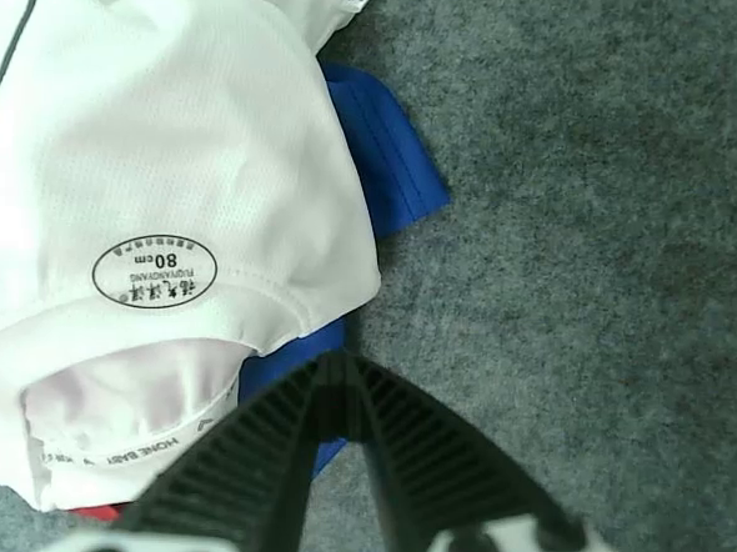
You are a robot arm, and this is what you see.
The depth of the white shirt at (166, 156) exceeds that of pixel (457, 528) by 73 millimetres.
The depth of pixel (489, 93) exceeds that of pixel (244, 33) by 64 millimetres.
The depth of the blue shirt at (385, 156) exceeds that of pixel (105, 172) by 72 millimetres.
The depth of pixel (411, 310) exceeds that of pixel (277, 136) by 75 millimetres.
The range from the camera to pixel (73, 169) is 146 millimetres.
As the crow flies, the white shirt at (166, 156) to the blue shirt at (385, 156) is 92 millimetres.
